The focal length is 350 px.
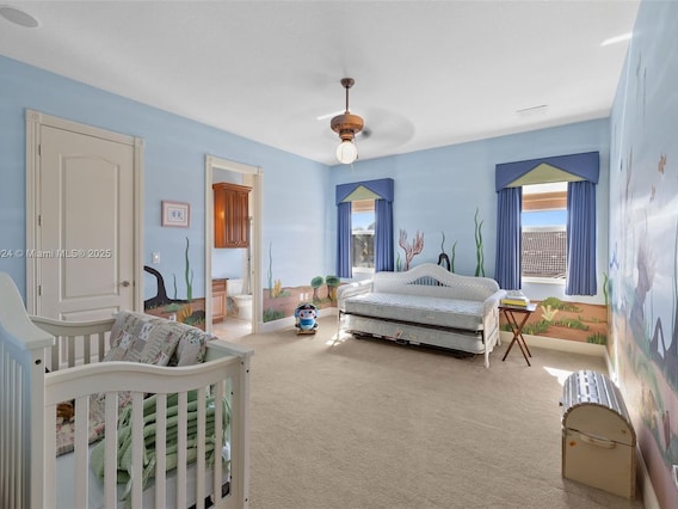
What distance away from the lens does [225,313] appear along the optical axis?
5.64 m

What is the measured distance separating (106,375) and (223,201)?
15.8 ft

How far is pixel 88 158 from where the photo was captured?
10.1 feet

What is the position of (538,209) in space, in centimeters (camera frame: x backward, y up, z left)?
(-414, 54, -240)

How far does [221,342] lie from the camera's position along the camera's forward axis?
1.44m

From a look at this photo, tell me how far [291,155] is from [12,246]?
3398 mm

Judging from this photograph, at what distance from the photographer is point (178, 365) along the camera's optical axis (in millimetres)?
1489

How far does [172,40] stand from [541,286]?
438 cm

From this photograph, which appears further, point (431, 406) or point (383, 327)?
point (383, 327)

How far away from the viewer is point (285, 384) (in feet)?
9.87

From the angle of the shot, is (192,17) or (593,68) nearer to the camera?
(192,17)

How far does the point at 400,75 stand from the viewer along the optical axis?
281cm

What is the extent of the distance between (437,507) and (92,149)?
3.70 metres

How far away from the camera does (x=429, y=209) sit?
4902mm

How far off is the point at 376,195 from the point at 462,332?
2.52 meters

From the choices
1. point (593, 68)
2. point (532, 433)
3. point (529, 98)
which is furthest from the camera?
point (529, 98)

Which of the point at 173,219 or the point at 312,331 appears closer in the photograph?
the point at 173,219

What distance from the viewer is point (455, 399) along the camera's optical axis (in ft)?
8.93

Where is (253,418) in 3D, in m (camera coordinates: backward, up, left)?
(-2.41, -1.15, 0.60)

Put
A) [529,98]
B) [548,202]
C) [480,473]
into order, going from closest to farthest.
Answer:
[480,473] < [529,98] < [548,202]

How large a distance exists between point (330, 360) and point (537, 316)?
2.55 metres

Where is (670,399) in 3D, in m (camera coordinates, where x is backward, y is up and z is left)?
(-1.38, -0.58, -1.33)

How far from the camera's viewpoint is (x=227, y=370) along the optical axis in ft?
4.43
